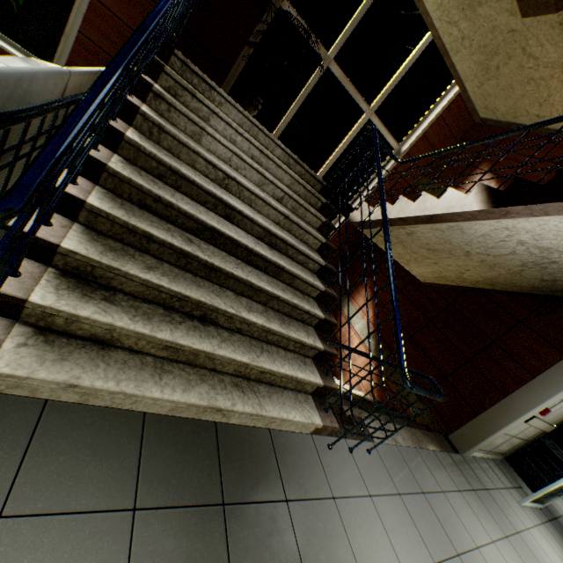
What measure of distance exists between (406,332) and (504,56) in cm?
503

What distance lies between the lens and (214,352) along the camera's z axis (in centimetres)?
200

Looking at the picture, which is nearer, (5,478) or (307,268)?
(5,478)

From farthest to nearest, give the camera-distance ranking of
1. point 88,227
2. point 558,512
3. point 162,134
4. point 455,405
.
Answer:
point 558,512 > point 455,405 > point 162,134 > point 88,227

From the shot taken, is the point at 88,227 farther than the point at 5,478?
Yes

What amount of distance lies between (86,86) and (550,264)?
554 centimetres

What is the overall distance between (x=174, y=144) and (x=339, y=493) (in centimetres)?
321

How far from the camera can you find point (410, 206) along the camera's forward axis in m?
3.75

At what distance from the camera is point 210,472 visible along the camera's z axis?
1.71m

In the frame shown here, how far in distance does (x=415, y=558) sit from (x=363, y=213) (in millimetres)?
3907

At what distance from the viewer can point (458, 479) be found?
377 cm

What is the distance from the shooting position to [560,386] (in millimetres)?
3936

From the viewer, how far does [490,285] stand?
4758 mm

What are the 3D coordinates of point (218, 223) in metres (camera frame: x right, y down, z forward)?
(-0.55, -0.52, 2.48)

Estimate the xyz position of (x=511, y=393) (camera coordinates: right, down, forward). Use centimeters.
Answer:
(351, 171, 429)

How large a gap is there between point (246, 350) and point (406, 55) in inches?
264

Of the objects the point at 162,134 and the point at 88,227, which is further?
the point at 162,134

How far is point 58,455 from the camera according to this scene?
132cm

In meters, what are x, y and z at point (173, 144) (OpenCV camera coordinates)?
(-0.94, -1.19, 2.46)

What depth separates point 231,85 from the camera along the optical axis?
5129mm

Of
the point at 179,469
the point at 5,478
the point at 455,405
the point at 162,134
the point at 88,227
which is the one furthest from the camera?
the point at 455,405

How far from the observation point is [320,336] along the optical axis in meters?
2.98

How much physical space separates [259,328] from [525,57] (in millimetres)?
5861
